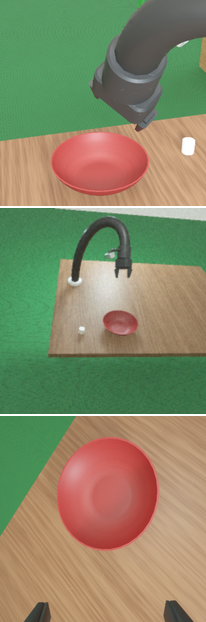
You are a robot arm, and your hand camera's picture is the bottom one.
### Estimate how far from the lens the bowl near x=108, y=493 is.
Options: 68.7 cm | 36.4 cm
36.4 cm

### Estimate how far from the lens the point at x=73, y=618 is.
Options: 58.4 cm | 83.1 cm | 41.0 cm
41.0 cm

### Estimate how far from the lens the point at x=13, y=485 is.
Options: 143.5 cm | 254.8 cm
143.5 cm

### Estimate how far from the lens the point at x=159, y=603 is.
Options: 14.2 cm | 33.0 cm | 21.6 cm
33.0 cm

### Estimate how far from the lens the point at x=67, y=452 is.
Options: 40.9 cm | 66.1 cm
40.9 cm

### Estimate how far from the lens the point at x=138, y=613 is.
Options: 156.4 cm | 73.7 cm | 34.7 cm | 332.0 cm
34.7 cm

